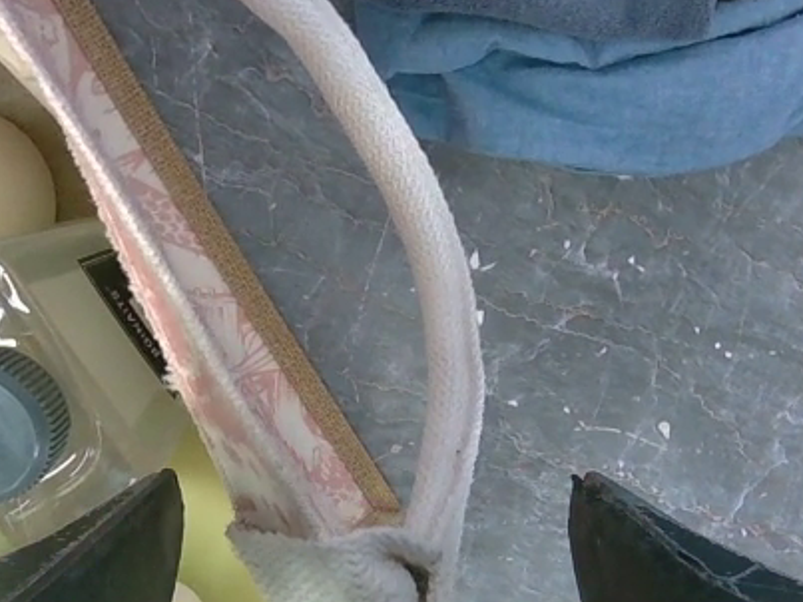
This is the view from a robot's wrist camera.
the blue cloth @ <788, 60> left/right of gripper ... Right.
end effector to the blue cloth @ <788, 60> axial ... 0.20 metres.
